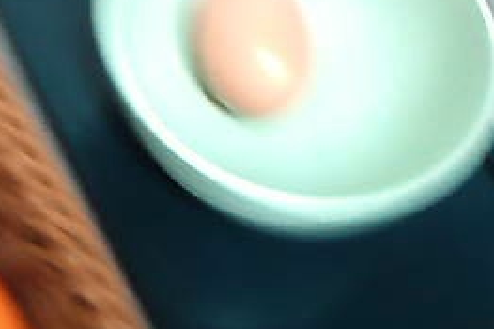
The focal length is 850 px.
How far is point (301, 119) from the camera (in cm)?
34.1
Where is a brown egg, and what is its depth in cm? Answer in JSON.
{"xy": [252, 34], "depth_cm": 34.2}
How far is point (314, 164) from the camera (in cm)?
32.8
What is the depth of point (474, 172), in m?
0.351
